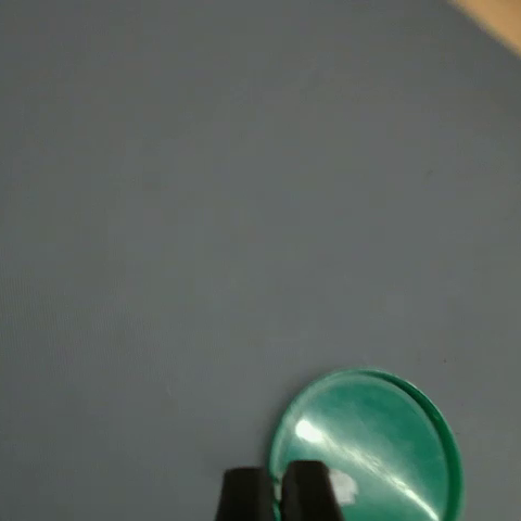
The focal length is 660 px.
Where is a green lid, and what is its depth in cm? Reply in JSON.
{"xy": [383, 440], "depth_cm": 29.3}
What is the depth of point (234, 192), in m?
0.309
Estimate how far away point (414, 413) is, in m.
0.300
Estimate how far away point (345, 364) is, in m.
0.302
